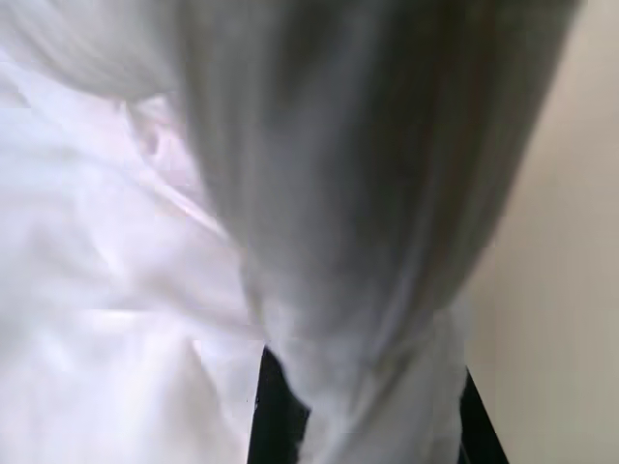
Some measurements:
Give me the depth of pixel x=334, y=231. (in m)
Roughly 0.086 m
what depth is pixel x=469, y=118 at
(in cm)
Roughly 10.7 cm
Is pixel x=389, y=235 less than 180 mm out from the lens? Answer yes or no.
Yes
